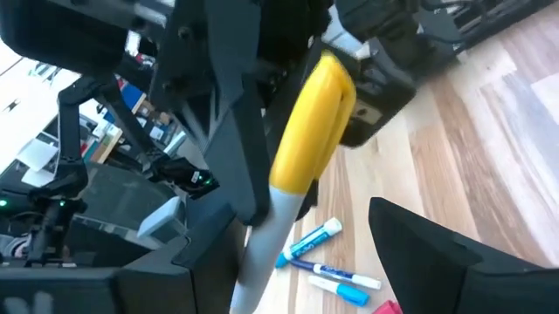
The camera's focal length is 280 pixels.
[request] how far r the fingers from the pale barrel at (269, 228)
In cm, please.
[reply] 2.7 centimeters.
